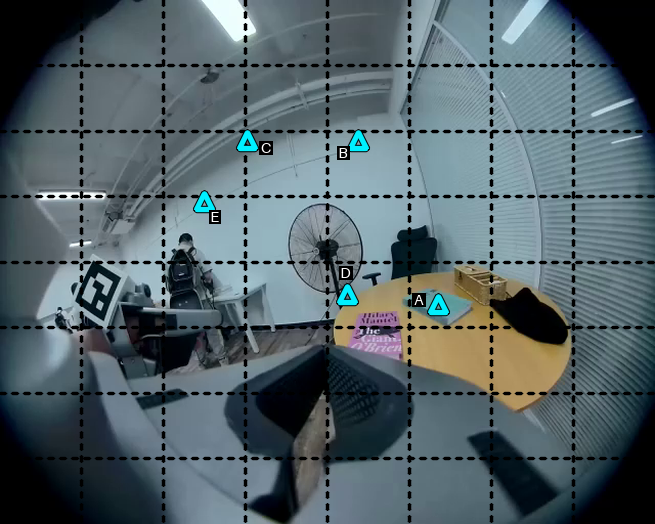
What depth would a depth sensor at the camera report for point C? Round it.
Maybe 1.7 m.
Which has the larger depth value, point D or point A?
It's point D.
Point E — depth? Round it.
The camera is 1.9 m from point E.
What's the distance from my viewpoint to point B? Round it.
The depth is 1.5 m.
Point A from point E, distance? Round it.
approx 3.0 m
